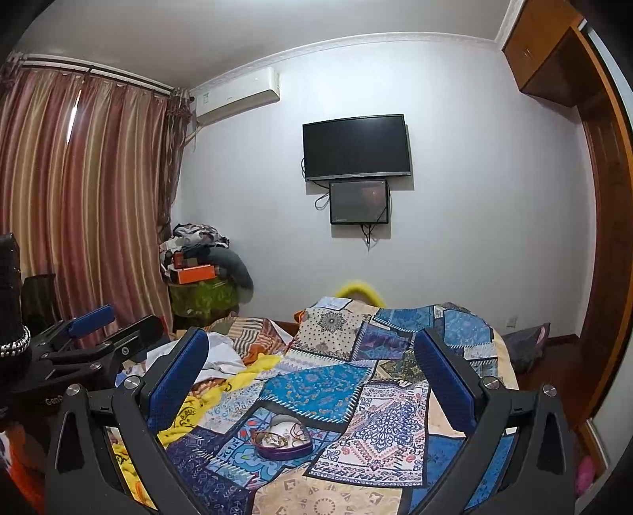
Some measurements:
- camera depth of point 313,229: 1.77 metres
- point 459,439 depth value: 0.28 metres
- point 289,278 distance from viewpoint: 1.89 metres
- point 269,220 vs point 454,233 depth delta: 0.46 metres
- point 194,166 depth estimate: 2.07 metres
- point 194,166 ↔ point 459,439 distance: 2.58 metres
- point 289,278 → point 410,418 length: 1.58 metres
